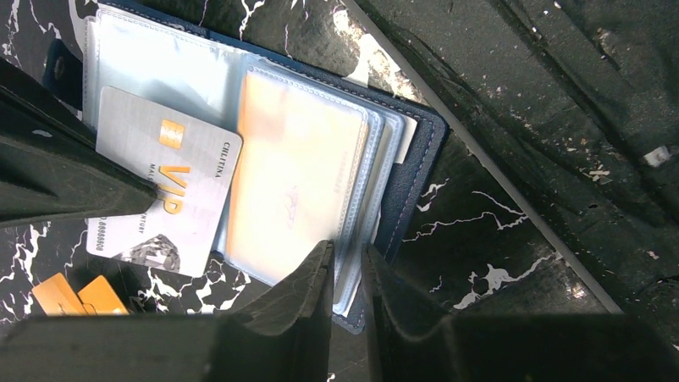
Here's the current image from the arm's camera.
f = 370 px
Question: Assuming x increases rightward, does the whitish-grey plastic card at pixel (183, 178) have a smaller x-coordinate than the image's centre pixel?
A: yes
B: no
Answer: A

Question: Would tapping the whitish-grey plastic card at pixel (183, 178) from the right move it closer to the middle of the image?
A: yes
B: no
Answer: B

